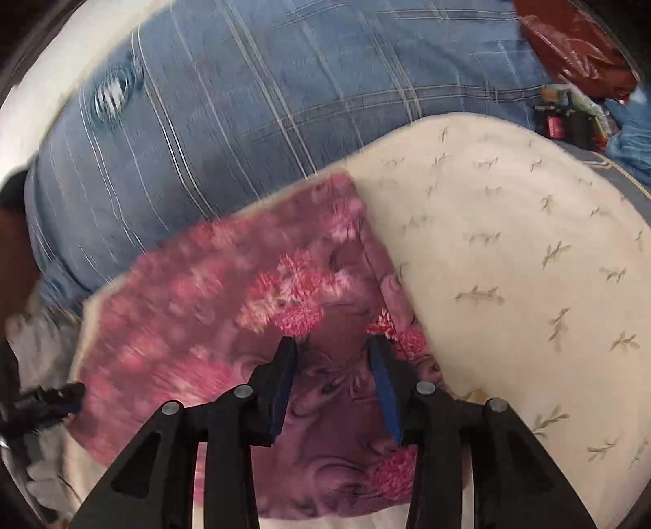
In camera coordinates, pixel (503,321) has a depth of 10.2 cm.
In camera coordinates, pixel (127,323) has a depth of 18.7 cm.
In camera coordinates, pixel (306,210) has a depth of 21.2 cm.
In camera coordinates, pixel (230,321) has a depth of 16.0 cm.
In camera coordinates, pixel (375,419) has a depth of 9.4 cm.
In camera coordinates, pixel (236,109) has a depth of 24.8 cm.
